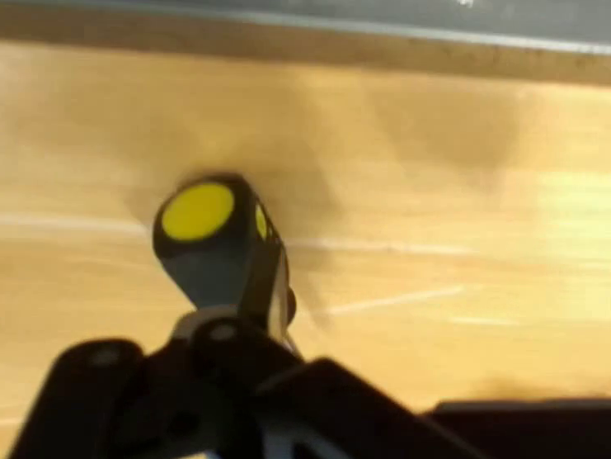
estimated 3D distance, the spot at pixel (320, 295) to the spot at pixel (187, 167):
8.2 cm.
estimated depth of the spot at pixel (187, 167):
18.4 cm.
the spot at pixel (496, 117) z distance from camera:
16.7 cm.
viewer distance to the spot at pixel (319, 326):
25.7 cm.
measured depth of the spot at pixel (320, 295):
23.9 cm.
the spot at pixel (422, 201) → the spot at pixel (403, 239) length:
2.1 cm.
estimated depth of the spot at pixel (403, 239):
21.2 cm.
